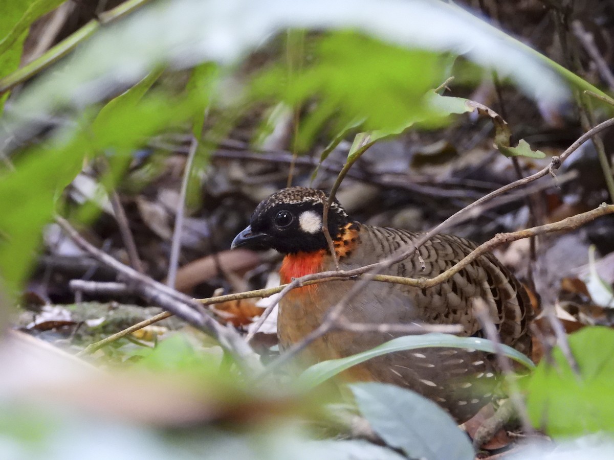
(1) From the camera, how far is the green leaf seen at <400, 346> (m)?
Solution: 0.406 m
